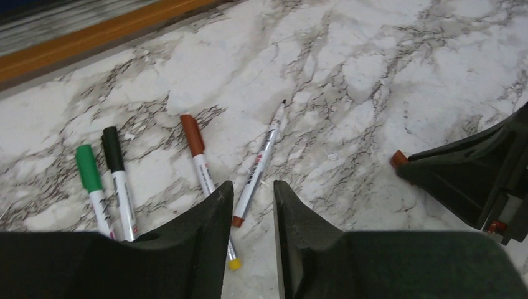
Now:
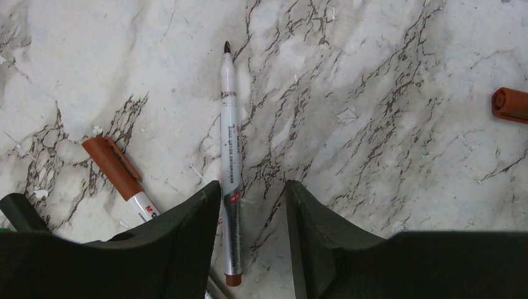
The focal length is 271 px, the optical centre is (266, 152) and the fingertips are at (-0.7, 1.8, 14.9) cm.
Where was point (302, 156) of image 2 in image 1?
[304, 169]
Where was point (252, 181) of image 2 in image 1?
[272, 173]
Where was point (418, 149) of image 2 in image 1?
[365, 186]
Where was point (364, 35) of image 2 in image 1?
[347, 123]
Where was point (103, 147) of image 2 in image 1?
[192, 122]
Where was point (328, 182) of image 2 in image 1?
[315, 188]
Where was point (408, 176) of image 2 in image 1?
[358, 198]
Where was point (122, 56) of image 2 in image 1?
[220, 85]
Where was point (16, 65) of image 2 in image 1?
[154, 65]
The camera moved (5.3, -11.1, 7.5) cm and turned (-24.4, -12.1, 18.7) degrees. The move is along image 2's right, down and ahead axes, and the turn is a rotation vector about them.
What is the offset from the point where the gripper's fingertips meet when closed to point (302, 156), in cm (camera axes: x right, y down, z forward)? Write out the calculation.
In image 1: (304, 169)
Lens distortion: small
Corrected for the turn = (304, 169) rotated by (24.4, 12.1, -18.7) degrees = (354, 22)
Parallax in y = 22 - 156 = -134 px
Pixels from centre = 22 - 152 = -130 px
Depth = (focal length × move down - pixels from centre × move ahead) / parallax = (271 × (-11.1) - (-130) × 7.5) / (-134) = (-3008.1 - (-975)) / (-134) = -2033.1 / (-134) = 15.2 cm
Right of the camera = (x - centre x) × depth / focal length = (302 - 266) × 15.2 / 271 = 2.0 cm
Down from the camera = (y - centre y) × depth / focal length = (156 - 152) × 15.2 / 271 = 0.2 cm
From the fingertips = (right, down, depth) - fingertips = (2.0, 0.2, 15.2) - (-0.7, 1.8, 14.9) = (2.7, -1.6, 0.3) cm
Would the fingertips close on that exact spot? maybe
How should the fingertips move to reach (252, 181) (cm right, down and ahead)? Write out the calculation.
In image 1: (272, 173)
Lens distortion: small
Corrected for the turn = (272, 173) rotated by (24.4, 12.1, -18.7) degrees = (319, 41)
Parallax in y = 41 - 181 = -140 px
Pixels from centre = 41 - 152 = -111 px
Depth = (focal length × move down - pixels from centre × move ahead) / parallax = (271 × (-11.1) - (-111) × 7.5) / (-140) = (-3008.1 - (-832.5)) / (-140) = -2175.6 / (-140) = 15.5 cm
Right of the camera = (x - centre x) × depth / focal length = (252 - 266) × 15.5 / 271 = -0.8 cm
Down from the camera = (y - centre y) × depth / focal length = (181 - 152) × 15.5 / 271 = 1.7 cm
From the fingertips = (right, down, depth) - fingertips = (-0.8, 1.7, 15.5) - (-0.7, 1.8, 14.9) = (-0.1, -0.1, 0.6) cm
Would the fingertips close on that exact spot? maybe
